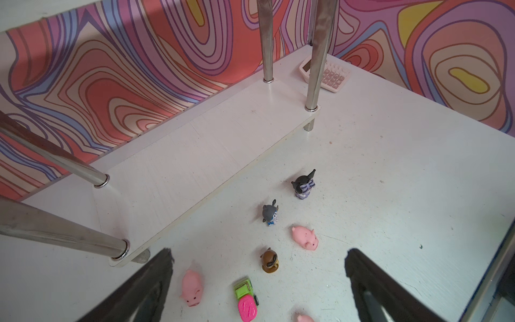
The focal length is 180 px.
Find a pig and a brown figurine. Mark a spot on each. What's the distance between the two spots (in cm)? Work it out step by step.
Pig: pixel (304, 237), depth ~ 31.5 cm
Brown figurine: pixel (269, 257), depth ~ 28.9 cm
Offset in the image plane ~ 6.7 cm
Depth offset = 31.5 - 28.9 = 2.6 cm
Straight-line distance = sqrt(offset in the image plane**2 + depth offset**2) = sqrt(6.7**2 + 2.6**2) = 7.2 cm
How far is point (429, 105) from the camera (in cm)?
49.0
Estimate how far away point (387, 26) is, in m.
0.555
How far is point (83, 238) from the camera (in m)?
0.228
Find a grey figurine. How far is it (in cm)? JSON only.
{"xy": [270, 209], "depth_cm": 33.2}
